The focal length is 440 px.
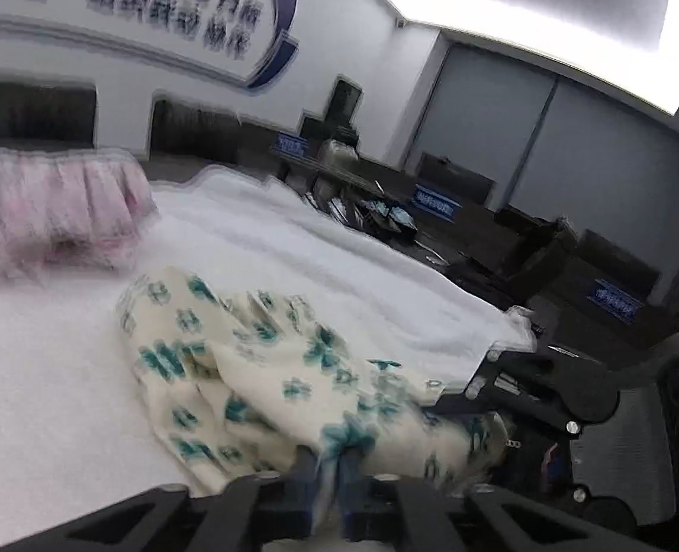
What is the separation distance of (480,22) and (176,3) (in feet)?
9.729

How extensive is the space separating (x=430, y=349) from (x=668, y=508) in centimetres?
33.3

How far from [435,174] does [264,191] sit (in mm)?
2198

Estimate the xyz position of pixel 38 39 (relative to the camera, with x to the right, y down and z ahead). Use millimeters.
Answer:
(-1677, -1471, 1824)

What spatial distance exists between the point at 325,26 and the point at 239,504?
13.956ft

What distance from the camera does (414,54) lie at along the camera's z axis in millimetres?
4347

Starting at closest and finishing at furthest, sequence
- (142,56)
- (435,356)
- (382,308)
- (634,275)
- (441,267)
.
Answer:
(435,356)
(382,308)
(441,267)
(634,275)
(142,56)

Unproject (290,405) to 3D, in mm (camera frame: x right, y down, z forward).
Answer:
(-19, 49, 160)

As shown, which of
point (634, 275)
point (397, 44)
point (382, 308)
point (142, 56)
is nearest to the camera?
point (382, 308)

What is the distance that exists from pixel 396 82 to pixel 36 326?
4.812 metres

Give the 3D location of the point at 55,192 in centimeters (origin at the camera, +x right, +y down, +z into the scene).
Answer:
(-24.3, -8.3, 32.1)

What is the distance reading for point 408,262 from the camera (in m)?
0.776

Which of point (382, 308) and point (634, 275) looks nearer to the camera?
point (382, 308)

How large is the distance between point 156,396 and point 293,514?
13.9 cm

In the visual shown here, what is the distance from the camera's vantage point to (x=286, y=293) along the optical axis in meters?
0.473

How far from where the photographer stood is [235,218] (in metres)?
0.684

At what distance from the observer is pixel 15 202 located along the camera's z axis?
280mm

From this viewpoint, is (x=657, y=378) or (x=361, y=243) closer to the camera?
(x=657, y=378)

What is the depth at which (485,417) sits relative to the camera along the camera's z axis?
0.217 meters

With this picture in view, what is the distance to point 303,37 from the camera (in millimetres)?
3479

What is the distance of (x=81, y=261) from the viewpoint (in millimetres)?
343

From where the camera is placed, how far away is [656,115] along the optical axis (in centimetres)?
333.0

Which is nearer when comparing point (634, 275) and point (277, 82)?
point (634, 275)
